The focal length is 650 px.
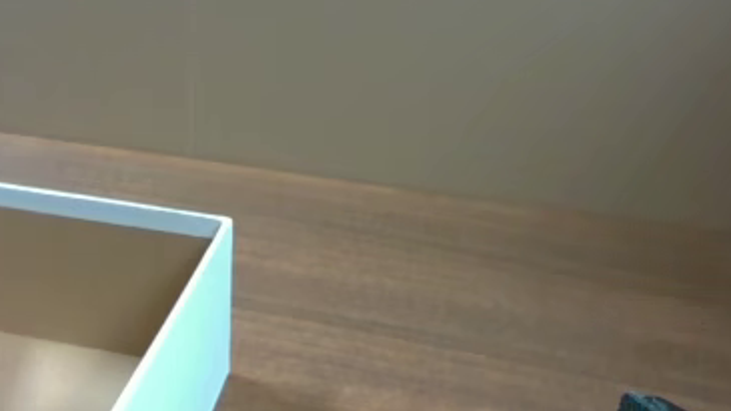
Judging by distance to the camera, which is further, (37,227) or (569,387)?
(569,387)

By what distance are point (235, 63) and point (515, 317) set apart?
13.31 inches

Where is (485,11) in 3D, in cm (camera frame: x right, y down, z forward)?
(10.2, -16.6, 55.8)

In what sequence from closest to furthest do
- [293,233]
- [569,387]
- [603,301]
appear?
[569,387] < [603,301] < [293,233]

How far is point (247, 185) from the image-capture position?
0.605m

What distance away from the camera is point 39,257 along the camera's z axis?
35.3cm

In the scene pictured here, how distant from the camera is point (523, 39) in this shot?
566mm

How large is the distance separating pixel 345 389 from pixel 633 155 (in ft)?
1.223

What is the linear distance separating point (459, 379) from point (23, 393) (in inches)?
9.73

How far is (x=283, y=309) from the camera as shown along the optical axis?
0.440m

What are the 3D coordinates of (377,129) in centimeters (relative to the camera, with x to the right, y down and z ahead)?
(1.0, -7.2, 61.6)

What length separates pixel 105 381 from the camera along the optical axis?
35.5 cm

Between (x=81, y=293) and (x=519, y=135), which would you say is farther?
(x=519, y=135)

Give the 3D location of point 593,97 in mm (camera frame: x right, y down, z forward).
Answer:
(200, -96, 584)

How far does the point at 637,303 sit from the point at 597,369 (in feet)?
0.327

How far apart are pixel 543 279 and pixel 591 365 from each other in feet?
0.321

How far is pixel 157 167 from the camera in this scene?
62.0 centimetres

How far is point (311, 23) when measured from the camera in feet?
1.887

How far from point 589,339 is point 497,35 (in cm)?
26.6

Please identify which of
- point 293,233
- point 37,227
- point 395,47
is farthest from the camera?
point 395,47

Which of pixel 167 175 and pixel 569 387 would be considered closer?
pixel 569 387

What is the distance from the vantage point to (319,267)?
49.3 cm

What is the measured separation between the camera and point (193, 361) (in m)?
0.294
